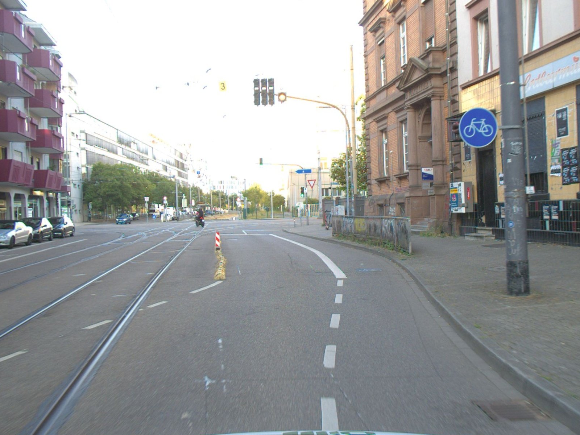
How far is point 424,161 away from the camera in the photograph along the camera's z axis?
81.4 feet

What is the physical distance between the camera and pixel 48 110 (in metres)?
42.7

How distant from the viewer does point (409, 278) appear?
1307cm

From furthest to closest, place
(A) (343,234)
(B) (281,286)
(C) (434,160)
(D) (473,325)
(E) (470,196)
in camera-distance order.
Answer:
(A) (343,234)
(C) (434,160)
(E) (470,196)
(B) (281,286)
(D) (473,325)

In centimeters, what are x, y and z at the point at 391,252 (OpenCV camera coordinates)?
(330, 107, 1895)

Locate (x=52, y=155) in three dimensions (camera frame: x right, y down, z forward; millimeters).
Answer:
(-18922, -4688, 46894)

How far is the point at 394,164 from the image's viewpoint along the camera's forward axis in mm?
28131

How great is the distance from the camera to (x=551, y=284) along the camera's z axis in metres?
9.91

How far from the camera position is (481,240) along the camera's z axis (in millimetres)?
18824

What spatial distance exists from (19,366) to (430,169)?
20913mm

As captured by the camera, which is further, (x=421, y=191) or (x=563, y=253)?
(x=421, y=191)

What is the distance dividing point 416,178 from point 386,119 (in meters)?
5.00

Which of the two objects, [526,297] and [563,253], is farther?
[563,253]

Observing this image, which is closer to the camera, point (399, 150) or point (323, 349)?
point (323, 349)

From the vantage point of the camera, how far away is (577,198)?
1475 cm

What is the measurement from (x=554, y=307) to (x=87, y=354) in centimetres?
603

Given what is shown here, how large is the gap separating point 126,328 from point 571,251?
1072 cm

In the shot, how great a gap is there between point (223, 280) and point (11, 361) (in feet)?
22.5

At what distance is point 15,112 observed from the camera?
127ft

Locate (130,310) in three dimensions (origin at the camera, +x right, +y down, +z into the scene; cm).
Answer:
(-255, 142, 941)

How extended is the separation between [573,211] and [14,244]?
89.9ft

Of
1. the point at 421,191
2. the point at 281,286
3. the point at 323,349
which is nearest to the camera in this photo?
the point at 323,349

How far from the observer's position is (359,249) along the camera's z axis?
73.6ft
